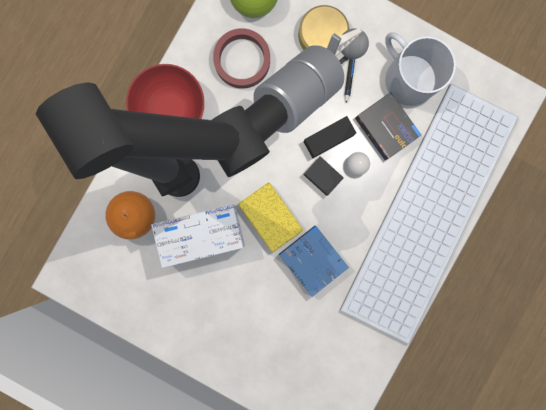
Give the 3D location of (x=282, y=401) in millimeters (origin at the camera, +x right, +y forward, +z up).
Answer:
(16, 941, -336)

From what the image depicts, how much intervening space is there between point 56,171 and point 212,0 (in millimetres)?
1154

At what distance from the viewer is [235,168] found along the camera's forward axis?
1.927 feet

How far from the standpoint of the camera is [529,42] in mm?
1917

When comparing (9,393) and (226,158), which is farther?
(9,393)

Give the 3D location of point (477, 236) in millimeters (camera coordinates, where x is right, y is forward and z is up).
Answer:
(707, 1899, -110)

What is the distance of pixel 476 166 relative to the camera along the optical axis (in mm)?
937

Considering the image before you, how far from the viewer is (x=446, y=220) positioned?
36.92 inches

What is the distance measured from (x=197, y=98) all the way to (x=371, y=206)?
351 mm

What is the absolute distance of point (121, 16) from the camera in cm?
189.9

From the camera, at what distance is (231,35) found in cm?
93.0

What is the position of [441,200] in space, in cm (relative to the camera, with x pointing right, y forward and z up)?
(28.7, 93.5, 0.8)

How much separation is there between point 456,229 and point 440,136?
16.1 cm

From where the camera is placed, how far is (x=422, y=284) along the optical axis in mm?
935

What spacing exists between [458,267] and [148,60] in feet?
4.222

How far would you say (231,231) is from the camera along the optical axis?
0.868 metres

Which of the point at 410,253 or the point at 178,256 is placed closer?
the point at 178,256

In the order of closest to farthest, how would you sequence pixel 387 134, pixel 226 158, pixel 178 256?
1. pixel 226 158
2. pixel 178 256
3. pixel 387 134

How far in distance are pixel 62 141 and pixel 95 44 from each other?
1613 mm

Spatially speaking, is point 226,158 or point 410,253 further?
point 410,253

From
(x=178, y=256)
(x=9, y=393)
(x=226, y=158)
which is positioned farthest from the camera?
(x=178, y=256)

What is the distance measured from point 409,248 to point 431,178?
125 millimetres

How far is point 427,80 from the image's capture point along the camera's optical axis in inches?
37.50
